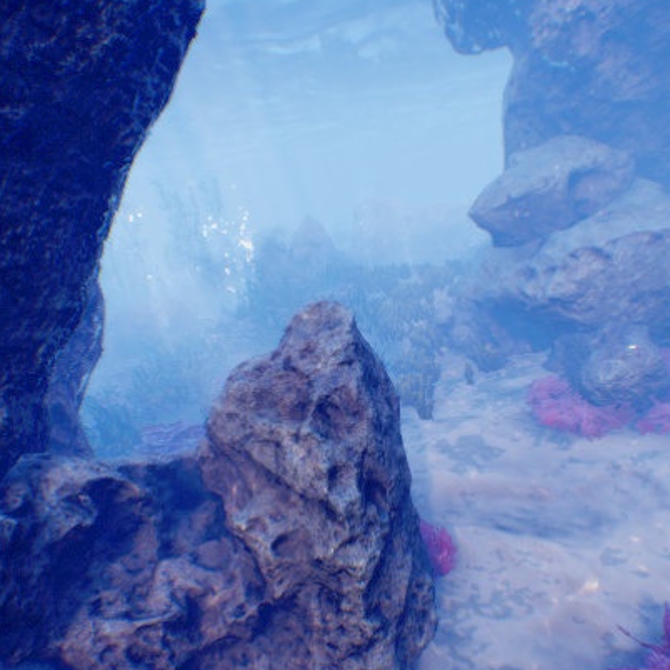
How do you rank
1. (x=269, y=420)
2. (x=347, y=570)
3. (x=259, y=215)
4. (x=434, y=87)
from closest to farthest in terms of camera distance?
(x=347, y=570)
(x=269, y=420)
(x=434, y=87)
(x=259, y=215)

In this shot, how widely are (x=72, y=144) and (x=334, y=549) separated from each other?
12.7ft

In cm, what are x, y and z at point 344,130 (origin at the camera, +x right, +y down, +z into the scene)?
(120, -2034, 5616)

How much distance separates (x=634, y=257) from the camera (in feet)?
35.7

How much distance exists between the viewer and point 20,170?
417 centimetres

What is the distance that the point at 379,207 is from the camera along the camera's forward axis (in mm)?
37433

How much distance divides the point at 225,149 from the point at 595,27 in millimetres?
49512

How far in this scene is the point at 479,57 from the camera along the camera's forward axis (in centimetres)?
3481

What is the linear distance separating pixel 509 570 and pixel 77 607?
5.30 m

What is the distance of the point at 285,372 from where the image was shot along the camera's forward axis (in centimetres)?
530

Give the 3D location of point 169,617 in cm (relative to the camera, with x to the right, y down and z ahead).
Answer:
(-147, 254, 466)

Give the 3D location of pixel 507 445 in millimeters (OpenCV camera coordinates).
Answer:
(3318, 2144, 9819)

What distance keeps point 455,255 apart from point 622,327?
19.0 metres

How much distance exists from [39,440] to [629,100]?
1384 cm

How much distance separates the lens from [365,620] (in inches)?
182

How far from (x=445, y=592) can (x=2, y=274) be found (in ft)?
19.6

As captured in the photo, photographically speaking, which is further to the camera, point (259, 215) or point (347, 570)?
point (259, 215)

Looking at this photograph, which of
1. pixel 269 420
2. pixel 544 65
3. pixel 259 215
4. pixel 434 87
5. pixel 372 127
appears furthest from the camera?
pixel 259 215

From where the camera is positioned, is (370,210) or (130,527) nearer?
(130,527)

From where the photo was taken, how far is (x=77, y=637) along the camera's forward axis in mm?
4497

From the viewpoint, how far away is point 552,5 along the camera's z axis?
1208 cm

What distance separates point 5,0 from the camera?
3.67 metres

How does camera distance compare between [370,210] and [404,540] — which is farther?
[370,210]
